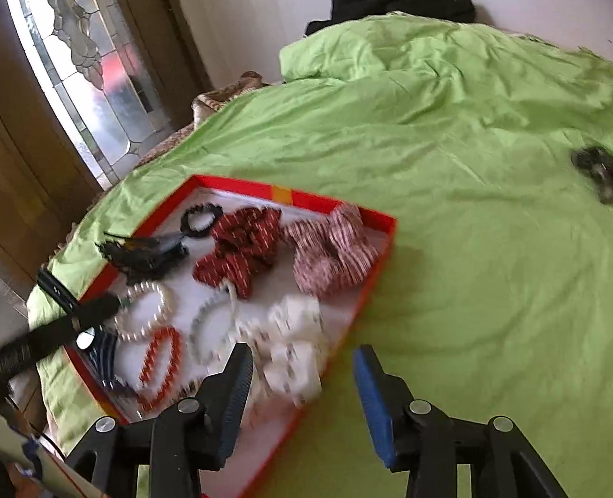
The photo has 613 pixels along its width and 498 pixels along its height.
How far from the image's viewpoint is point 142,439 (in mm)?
58

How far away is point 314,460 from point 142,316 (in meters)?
0.205

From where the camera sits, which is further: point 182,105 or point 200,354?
point 182,105

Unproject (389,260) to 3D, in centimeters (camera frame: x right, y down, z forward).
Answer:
(7.4, 0.9, 25.0)

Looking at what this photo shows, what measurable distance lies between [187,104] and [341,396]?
3.802ft

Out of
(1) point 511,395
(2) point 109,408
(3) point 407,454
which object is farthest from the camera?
(2) point 109,408

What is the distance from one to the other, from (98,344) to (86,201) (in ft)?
2.581

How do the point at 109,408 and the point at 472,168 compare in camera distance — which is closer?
the point at 109,408

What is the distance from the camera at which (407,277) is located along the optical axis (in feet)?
0.764

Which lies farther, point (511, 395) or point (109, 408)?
point (109, 408)

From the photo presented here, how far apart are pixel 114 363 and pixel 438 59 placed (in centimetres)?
63.7

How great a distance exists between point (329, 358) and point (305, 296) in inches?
2.79

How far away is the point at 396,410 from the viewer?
70mm

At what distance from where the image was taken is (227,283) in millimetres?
230

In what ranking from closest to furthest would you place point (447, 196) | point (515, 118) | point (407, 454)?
point (407, 454) → point (447, 196) → point (515, 118)

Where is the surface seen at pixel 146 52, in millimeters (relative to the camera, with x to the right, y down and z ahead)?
(-563, -726, 738)

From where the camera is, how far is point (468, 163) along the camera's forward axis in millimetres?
323

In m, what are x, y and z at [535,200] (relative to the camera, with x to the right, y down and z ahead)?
(0.270, -0.065, 0.259)

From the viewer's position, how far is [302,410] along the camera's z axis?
0.518 ft

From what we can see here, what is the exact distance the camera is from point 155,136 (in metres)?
0.910

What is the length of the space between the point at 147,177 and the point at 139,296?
282mm

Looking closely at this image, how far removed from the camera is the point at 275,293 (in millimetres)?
237

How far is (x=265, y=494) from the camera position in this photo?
134 mm
